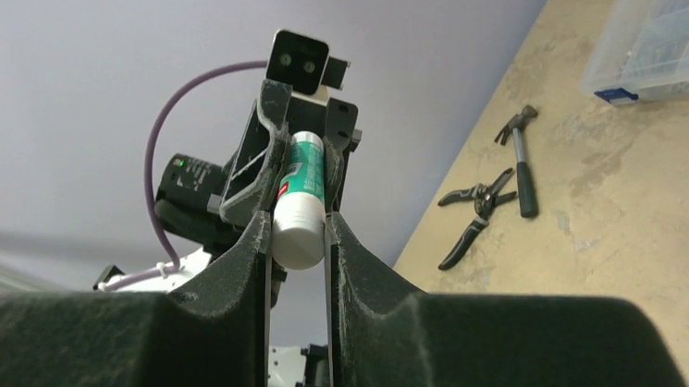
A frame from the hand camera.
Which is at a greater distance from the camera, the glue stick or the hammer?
The hammer
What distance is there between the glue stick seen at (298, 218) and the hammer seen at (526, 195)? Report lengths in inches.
16.8 inches
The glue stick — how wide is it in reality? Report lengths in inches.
0.7 inches
